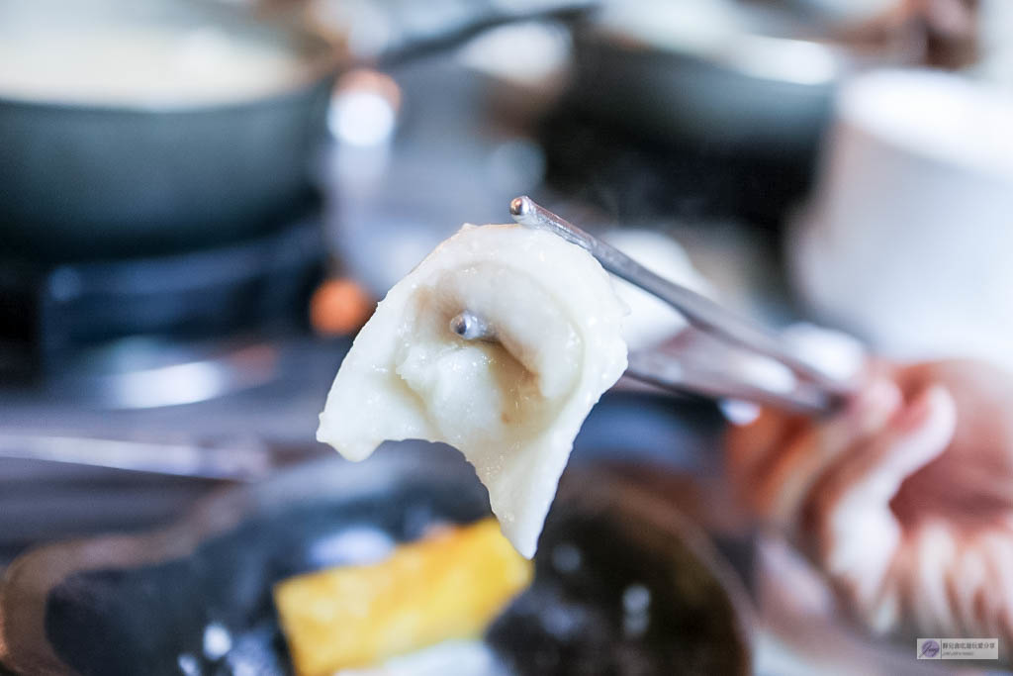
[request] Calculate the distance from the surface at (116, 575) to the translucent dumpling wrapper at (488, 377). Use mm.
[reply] 98 mm.
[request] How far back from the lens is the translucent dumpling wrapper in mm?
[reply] 204 mm.
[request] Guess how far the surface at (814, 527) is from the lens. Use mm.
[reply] 281 mm.
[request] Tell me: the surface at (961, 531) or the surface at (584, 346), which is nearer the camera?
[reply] The surface at (584, 346).
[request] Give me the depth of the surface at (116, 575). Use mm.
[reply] 241 mm.
